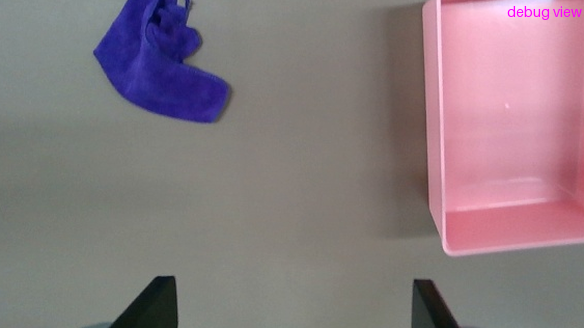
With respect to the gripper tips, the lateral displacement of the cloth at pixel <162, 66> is 19.2 cm to the left.
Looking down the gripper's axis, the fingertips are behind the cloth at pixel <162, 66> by 35.9 cm.
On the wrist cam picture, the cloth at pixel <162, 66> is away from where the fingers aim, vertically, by 11.2 cm up.
